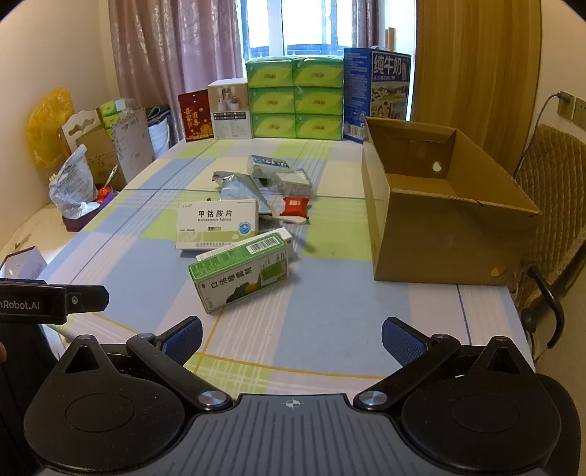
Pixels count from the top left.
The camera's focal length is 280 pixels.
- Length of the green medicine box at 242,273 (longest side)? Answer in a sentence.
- I'd guess 11.3 centimeters.
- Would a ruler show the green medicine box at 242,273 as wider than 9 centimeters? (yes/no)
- no
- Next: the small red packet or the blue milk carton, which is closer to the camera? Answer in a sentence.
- The small red packet is closer to the camera.
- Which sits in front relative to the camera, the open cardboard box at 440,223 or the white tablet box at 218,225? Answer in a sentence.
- It looks like the open cardboard box is nearer.
